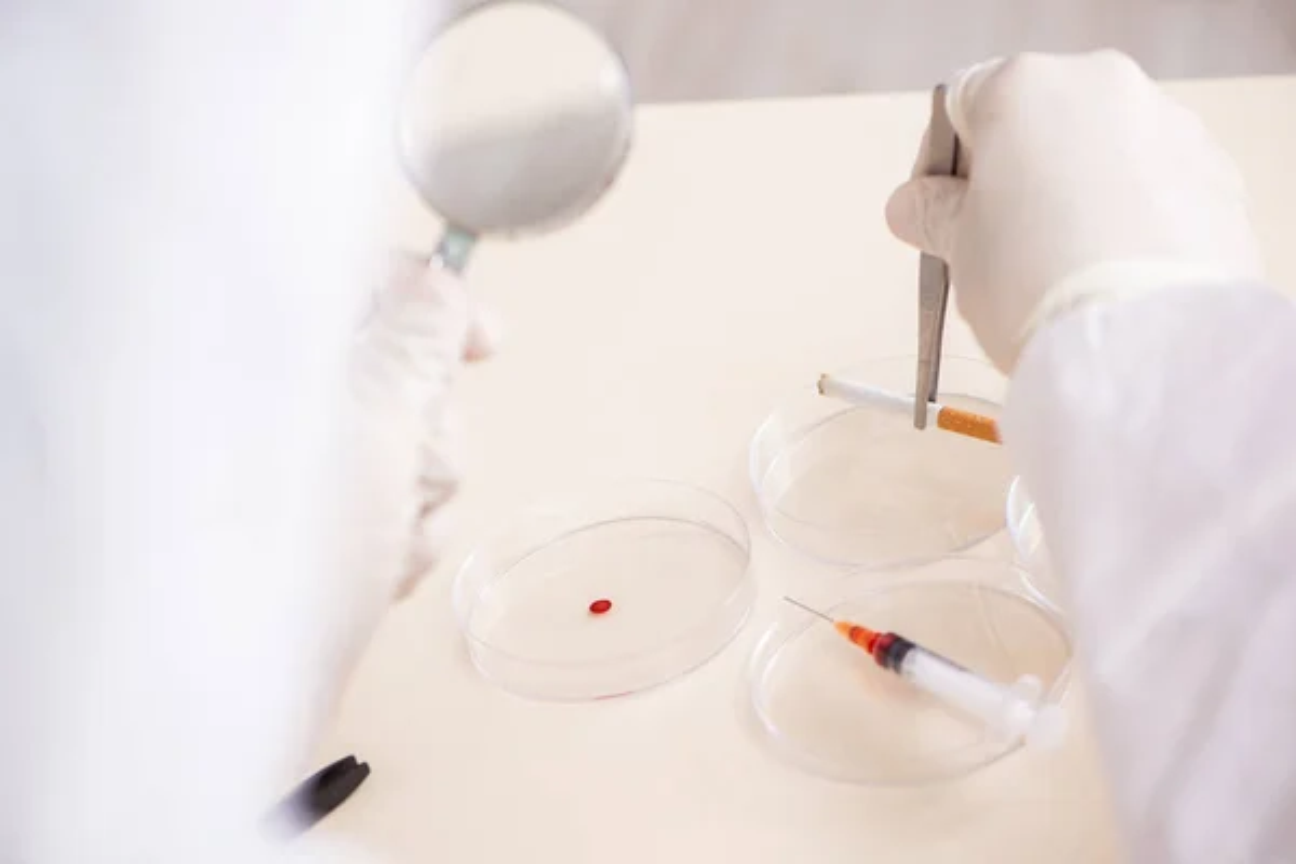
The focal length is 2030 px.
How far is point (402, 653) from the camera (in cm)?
66.4
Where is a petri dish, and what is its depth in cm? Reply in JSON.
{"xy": [878, 703], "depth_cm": 61.8}
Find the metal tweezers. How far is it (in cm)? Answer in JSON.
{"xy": [932, 262], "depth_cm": 67.9}
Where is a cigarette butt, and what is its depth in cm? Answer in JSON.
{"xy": [906, 405], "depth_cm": 69.8}
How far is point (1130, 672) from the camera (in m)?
0.52
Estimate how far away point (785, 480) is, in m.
0.70
